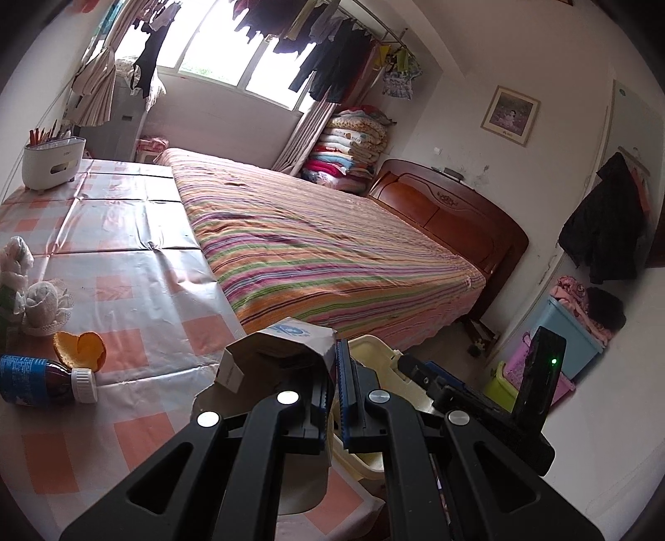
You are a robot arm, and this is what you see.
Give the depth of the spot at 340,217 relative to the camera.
around 1.142 meters

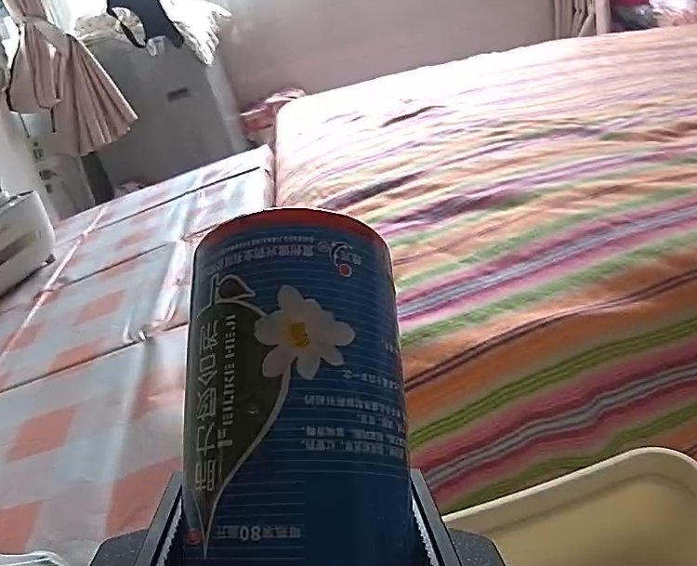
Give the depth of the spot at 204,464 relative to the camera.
around 0.088 meters

